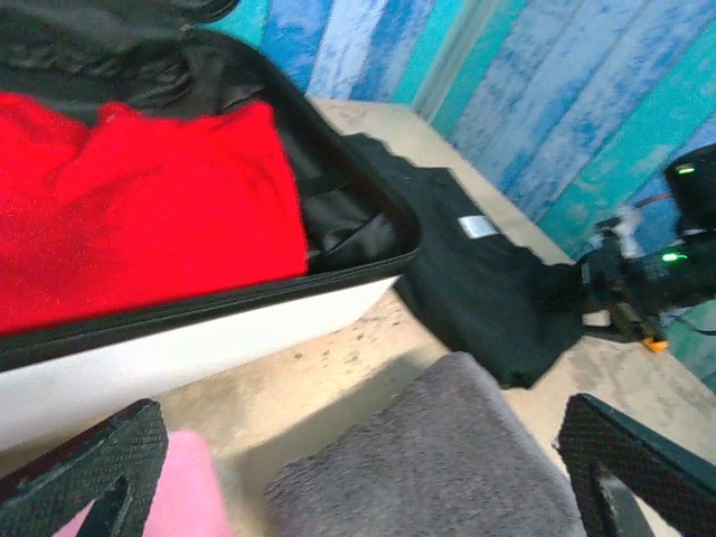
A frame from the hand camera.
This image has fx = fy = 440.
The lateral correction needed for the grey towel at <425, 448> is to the right.
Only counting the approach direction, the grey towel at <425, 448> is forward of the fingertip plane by 11.3 cm.
